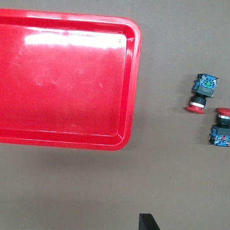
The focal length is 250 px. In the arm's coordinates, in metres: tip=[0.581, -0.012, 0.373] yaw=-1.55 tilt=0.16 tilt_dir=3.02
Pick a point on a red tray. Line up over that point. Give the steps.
Red tray: pixel (53, 78)
Going straight down, the gripper lands at: (81, 110)
Gap right in the picture ~ -0.054 m
Gap up in the picture ~ 0.070 m
Picture right, in the arm's axes = (cos(yaw), sin(yaw)) = (cos(-1.55), sin(-1.55)) = (0.021, -1.000)
Picture up, in the arm's axes = (-sin(yaw), cos(yaw)) = (1.000, 0.021)
Move = gap right * picture right + gap up * picture up = -0.054 * (0.021, -1.000) + 0.070 * (1.000, 0.021) = (0.069, 0.055) m
Goal = tip + move = (0.581, -0.012) + (0.069, 0.055) = (0.650, 0.043) m
Length of the move = sqrt(0.069**2 + 0.055**2) = 0.088 m
Lined up to begin with (within 0.02 m)? 0.088 >= 0.02, so no
